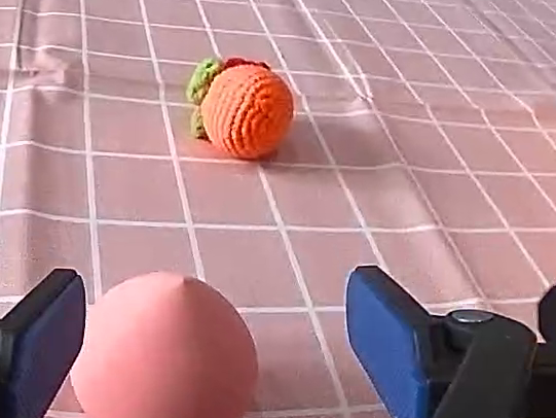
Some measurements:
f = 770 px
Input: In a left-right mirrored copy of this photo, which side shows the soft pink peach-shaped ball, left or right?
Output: right
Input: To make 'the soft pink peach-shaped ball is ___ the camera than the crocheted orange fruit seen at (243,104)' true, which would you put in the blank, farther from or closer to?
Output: closer to
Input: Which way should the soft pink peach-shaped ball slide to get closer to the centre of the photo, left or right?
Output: right
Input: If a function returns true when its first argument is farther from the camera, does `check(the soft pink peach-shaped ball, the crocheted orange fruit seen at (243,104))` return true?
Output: no
